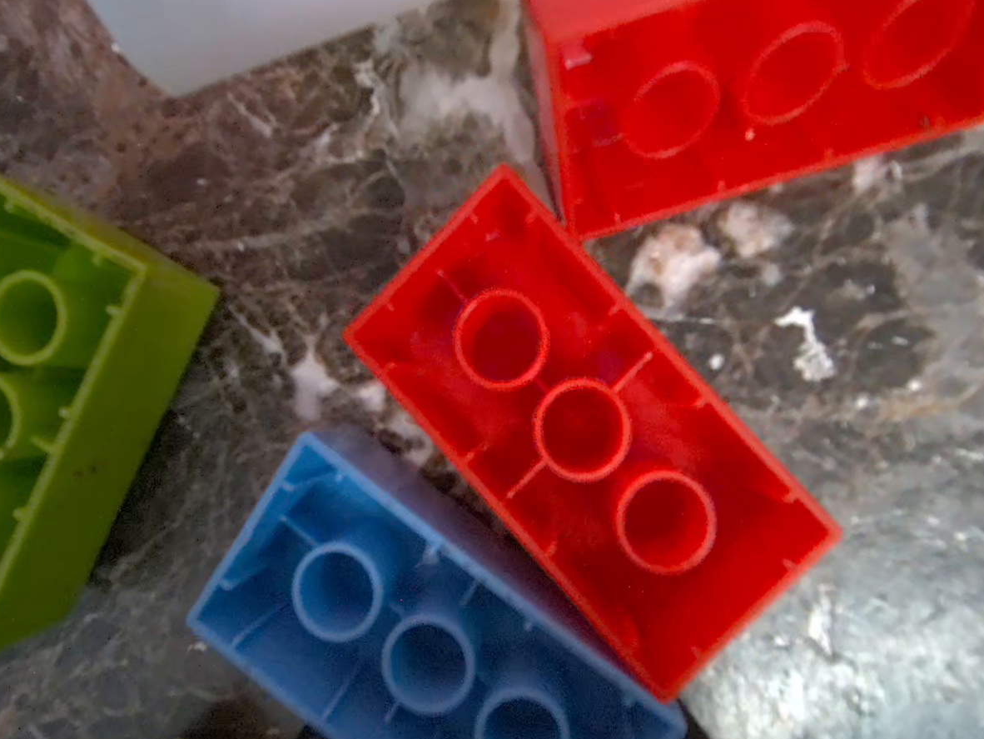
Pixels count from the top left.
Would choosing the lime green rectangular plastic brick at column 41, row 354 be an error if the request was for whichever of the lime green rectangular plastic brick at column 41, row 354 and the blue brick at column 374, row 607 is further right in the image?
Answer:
Yes
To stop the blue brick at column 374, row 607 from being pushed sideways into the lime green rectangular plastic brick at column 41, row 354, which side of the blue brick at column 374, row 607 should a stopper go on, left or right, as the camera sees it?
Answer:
Left
